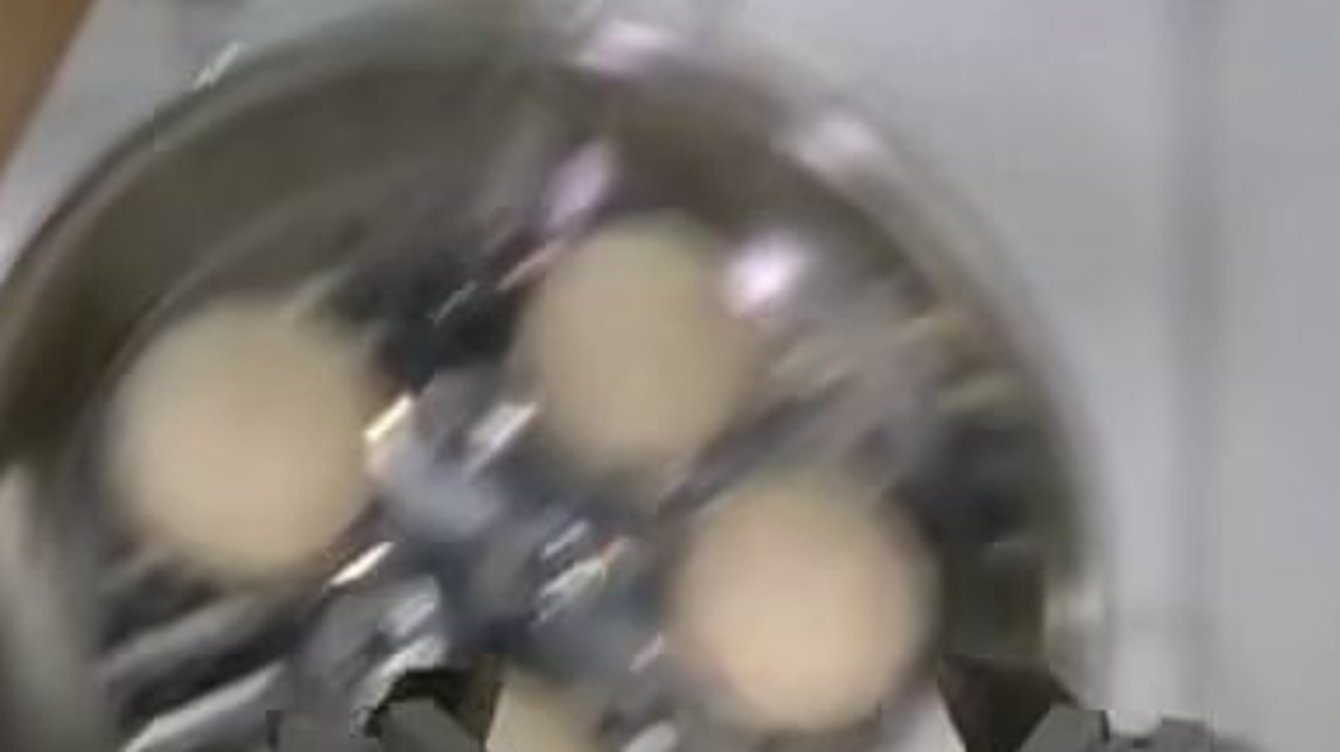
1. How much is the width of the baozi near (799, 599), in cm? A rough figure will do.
That'd be about 7 cm.
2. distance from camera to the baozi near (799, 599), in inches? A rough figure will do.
Its depth is about 13 in.
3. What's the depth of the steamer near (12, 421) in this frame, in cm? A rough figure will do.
Approximately 29 cm.
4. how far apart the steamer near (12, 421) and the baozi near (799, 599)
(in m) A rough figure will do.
I get 0.21 m.
